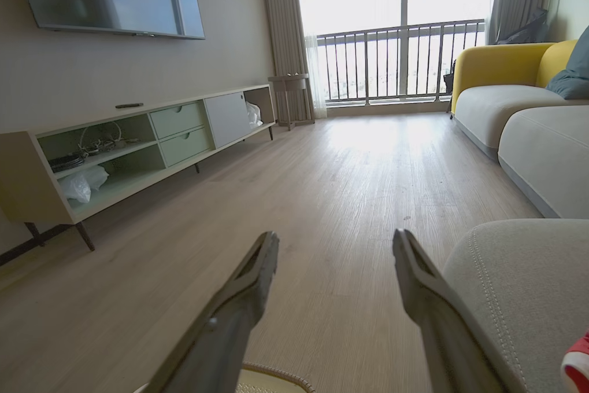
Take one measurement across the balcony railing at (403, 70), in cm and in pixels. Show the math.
Physical size ≈ 75.1 cm
Edges: (400, 26), (406, 98)
Size in the image = sqrt((406 - 400)^2 + (98 - 26)^2) = 72 px
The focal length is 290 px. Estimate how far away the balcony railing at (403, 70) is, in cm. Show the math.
Depth = focal length * physical size / size in the image = 290 * 75.1 / 72 = 302.5 cm
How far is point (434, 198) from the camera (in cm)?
128.8
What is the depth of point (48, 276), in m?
1.04
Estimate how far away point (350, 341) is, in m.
0.68
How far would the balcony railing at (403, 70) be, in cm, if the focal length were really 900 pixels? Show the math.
Depth = focal length * physical size / size in the image = 900 * 75.1 / 72 = 938.8 cm
